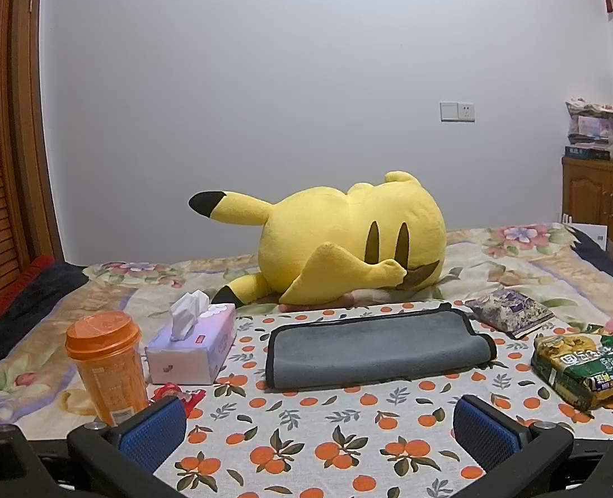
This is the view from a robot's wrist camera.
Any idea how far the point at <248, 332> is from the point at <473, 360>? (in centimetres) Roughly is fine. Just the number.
36
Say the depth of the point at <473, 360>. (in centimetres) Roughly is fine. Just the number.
49
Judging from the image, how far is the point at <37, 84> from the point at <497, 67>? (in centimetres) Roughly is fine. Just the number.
222
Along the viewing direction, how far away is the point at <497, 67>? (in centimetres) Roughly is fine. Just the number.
173
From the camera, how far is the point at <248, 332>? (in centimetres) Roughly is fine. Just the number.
67
